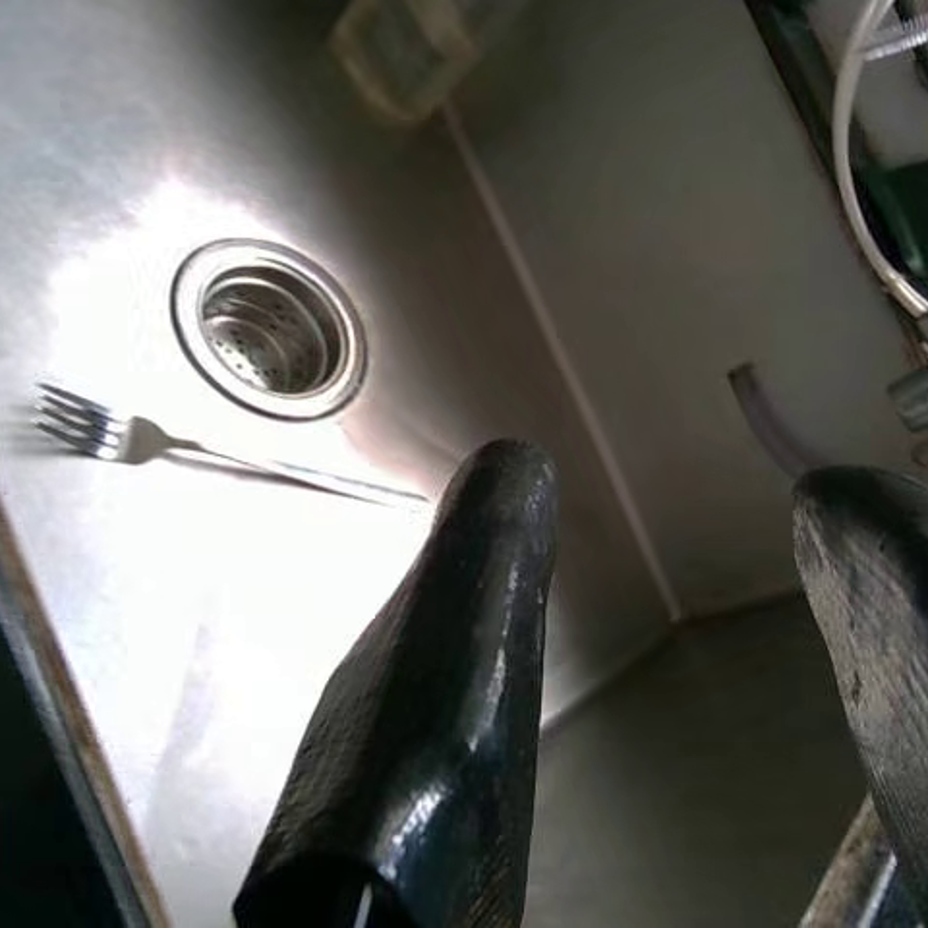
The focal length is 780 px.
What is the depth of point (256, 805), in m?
0.306
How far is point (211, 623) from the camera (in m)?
0.323
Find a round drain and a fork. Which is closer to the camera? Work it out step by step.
Round drain: at (265, 323), depth ≈ 42.2 cm
Fork: at (82, 424), depth ≈ 31.7 cm
Comparison: 31.7 < 42.2
Closer: fork
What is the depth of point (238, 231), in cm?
41.3
